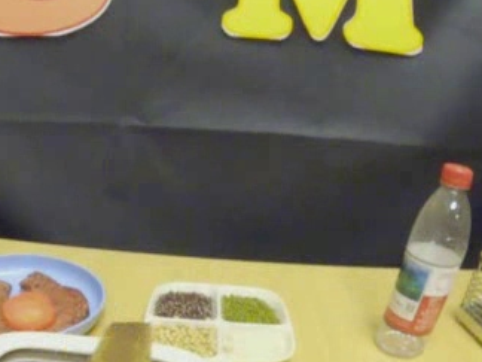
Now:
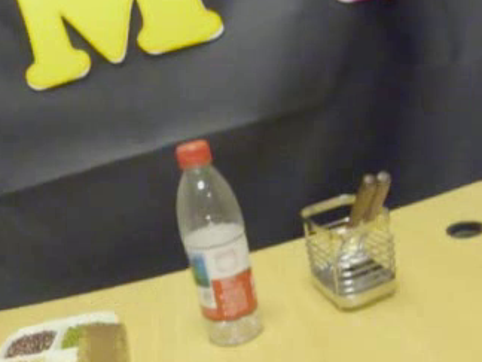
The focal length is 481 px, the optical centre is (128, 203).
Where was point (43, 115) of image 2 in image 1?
[224, 62]
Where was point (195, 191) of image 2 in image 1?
[445, 209]
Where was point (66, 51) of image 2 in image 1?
[272, 9]
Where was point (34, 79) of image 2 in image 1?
[230, 24]
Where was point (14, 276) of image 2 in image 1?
[126, 217]
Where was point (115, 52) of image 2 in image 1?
[318, 30]
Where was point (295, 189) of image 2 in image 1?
hidden
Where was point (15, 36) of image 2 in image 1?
out of view
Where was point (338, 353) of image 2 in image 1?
out of view
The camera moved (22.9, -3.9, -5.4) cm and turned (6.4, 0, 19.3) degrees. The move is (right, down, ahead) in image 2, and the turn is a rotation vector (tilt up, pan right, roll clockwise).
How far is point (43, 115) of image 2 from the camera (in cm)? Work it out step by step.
In image 1: (224, 62)
Lens distortion: too large to triangulate
Depth ≈ 81.1 cm
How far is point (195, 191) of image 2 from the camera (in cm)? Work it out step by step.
In image 1: (445, 209)
Lens distortion: too large to triangulate
Depth ≈ 44.6 cm
